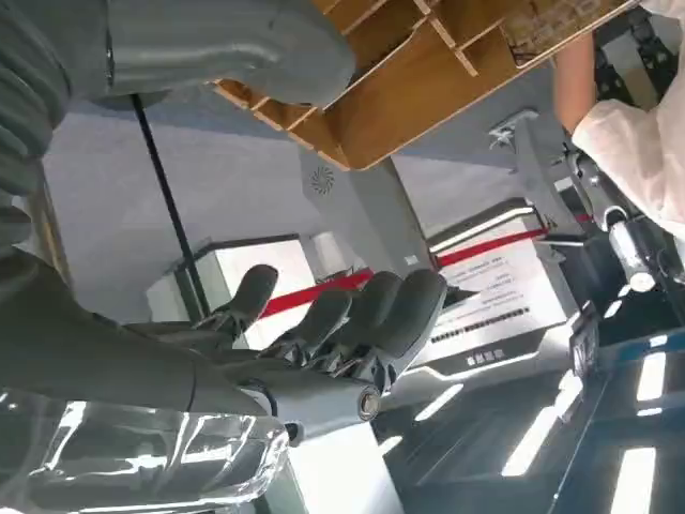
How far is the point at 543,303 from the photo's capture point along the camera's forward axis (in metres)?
6.95

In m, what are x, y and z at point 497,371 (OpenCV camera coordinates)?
(2.419, 1.786, 7.213)

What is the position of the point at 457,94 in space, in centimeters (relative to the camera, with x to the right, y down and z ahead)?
(6.8, -9.6, 27.4)

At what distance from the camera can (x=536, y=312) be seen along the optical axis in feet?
22.95

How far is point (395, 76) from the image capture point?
29.6cm

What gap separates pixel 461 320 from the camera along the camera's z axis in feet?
24.70

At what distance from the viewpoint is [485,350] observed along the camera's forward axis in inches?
288.69

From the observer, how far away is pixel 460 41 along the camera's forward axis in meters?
0.24

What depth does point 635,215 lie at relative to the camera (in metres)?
1.87

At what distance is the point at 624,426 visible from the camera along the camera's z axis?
387.1 centimetres

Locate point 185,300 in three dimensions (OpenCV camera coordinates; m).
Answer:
(-1.200, 0.332, 3.541)

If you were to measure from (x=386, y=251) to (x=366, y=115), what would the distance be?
110.6 cm

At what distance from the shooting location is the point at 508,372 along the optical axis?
715.1 centimetres

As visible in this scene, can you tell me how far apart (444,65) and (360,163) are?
0.08m
